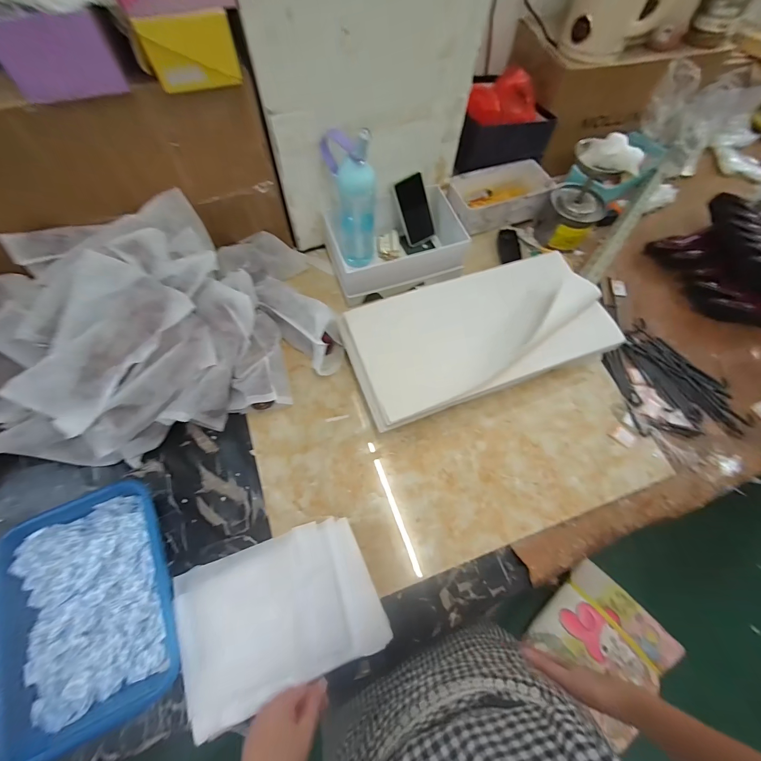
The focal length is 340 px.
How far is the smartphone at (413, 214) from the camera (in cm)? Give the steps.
Opposite edges: (405, 177), (422, 244)
True size parallel to the image plane ≈ 17.0 cm
Apparent size = √((422 - 405)² + (244 - 177)²) = 69 px
Distance from the camera = focal length × true size / apparent size = 340 × 17.0 / 69 = 83.8 cm
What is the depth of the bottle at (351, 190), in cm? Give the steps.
Opposite edges: (340, 130), (360, 268)
True size parallel to the image plane ≈ 30.7 cm
Apparent size = √((360 - 340)² + (268 - 130)²) = 139 px
Distance from the camera = focal length × true size / apparent size = 340 × 30.7 / 139 = 75.1 cm
